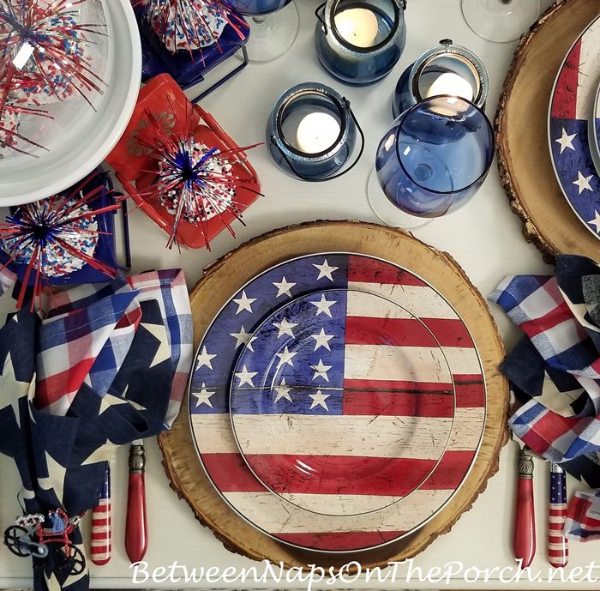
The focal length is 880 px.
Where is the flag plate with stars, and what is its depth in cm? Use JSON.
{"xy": [336, 402], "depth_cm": 80.4}
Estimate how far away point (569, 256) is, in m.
0.79
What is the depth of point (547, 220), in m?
0.81
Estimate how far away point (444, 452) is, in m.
0.80
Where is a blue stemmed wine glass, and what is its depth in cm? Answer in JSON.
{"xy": [430, 162], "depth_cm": 78.3}
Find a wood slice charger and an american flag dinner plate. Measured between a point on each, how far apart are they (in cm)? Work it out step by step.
Wood slice charger: at (336, 242), depth ~ 80.4 cm
American flag dinner plate: at (346, 407), depth ~ 80.4 cm
Gap across the image ~ 15.2 cm
Depth gap = 80.4 - 80.4 = 0.0 cm
Distance = sqrt(gap across the image**2 + depth gap**2) = sqrt(15.2**2 + 0.0**2) = 15.2 cm
